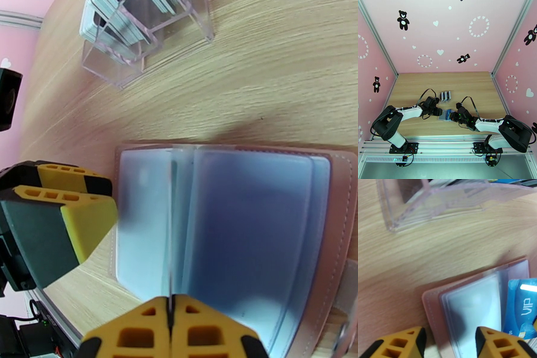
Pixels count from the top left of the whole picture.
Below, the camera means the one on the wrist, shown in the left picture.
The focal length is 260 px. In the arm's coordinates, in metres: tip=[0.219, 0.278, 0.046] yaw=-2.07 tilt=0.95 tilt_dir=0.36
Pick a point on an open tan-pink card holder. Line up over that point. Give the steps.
Open tan-pink card holder: pixel (340, 191)
Spot straight below the gripper: (222, 286)
Offset right in the picture ≈ 0.054 m
Offset up in the picture ≈ 0.043 m
Picture right, in the arm's axes = (cos(yaw), sin(yaw)) = (cos(-2.07), sin(-2.07)) = (-0.479, -0.878)
Picture up, in the arm's axes = (-sin(yaw), cos(yaw)) = (0.878, -0.479)
Move = offset right × picture right + offset up × picture up = 0.054 × (-0.479, -0.878) + 0.043 × (0.878, -0.479) = (0.012, -0.068) m
Target = tip + move = (0.219, 0.278) + (0.012, -0.068) = (0.231, 0.210) m
Length of the move = √(0.012² + (-0.068)²) = 0.069 m
Lined up before moving (within 0.02 m)? 0.069 ≥ 0.02, so no
